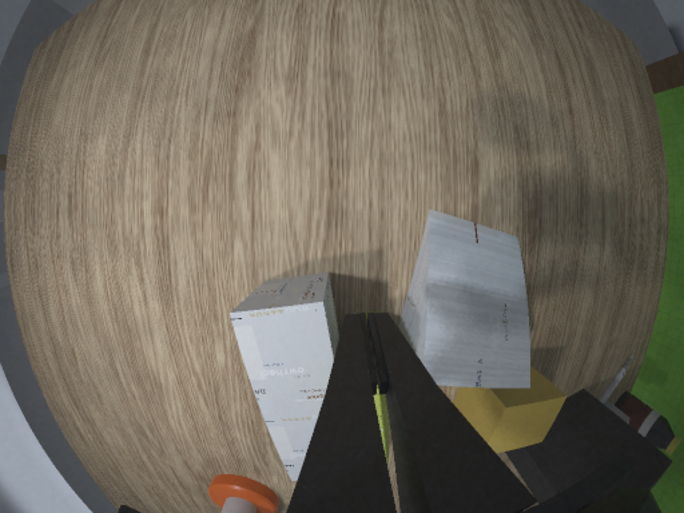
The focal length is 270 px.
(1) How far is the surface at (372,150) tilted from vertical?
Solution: 90°.
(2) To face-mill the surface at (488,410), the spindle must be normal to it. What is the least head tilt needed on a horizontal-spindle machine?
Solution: 0°.
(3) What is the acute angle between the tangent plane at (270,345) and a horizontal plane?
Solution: 0°.
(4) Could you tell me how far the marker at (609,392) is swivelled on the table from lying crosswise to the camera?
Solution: 49°.
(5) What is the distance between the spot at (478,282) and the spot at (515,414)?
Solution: 10 cm.
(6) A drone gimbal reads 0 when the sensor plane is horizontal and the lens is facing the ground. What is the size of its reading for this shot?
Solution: 8°.
